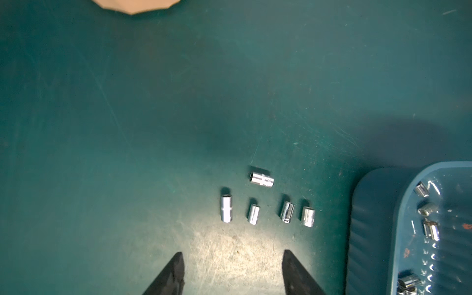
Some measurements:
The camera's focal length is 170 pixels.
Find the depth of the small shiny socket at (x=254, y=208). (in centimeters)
About 18.4 centimetres

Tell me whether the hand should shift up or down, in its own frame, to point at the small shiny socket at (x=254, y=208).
Down

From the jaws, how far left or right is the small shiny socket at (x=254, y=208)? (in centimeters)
2.3 centimetres to the right

